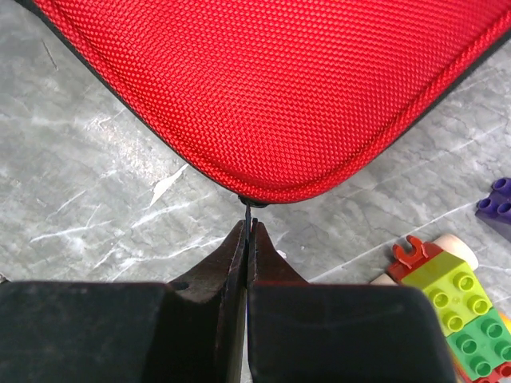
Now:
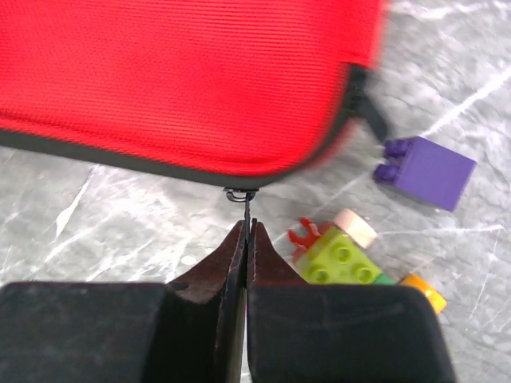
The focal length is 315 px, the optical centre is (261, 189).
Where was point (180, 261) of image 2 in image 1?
hidden
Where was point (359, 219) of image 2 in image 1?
[466, 247]
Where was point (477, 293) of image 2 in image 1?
out of view
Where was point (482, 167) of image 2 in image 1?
out of view
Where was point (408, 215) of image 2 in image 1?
[496, 252]
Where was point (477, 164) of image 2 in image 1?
out of view
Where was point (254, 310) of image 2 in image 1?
on the gripper
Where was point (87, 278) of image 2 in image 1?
[172, 252]
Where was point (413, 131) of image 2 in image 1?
out of view
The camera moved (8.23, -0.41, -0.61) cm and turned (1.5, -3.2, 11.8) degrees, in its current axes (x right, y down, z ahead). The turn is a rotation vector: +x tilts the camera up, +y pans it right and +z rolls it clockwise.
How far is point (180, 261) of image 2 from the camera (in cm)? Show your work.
Match in image 1: hidden, so can't triangulate
Estimated depth ≈ 21.2 cm
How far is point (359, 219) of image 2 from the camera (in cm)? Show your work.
Match in image 1: (466, 247)
Lens distortion: small
Corrected for the turn = (466, 247) rotated by (-1.5, 3.2, -11.8) degrees = (502, 211)
Shift in x = 502 - 359 = 143 px
Pixels from centre = 502 - 261 = 241 px
Depth = (focal length · move right - pixels from centre · move ahead) / shift = (315 · 8.23 - 241 · (-0.61)) / 143 = (2592.45 - (-147.01)) / 143 = 2739.46 / 143 = 19.2 cm
